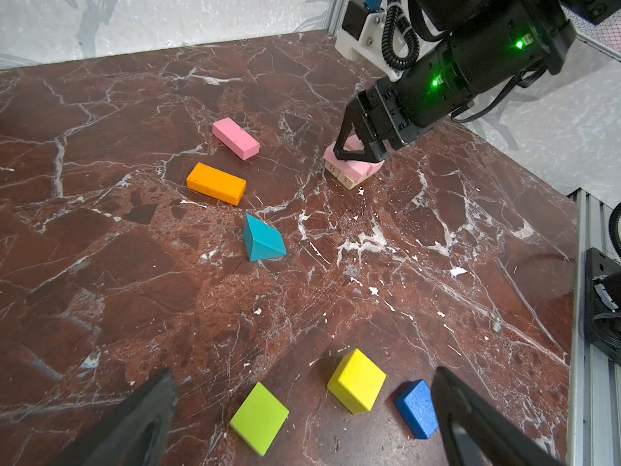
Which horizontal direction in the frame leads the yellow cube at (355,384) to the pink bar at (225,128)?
left

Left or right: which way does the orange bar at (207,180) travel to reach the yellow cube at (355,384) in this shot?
right

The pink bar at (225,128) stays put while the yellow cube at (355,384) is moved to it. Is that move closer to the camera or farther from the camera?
farther

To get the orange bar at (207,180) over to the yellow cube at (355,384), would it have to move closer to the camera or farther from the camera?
closer

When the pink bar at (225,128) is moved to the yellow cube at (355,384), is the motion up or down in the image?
down

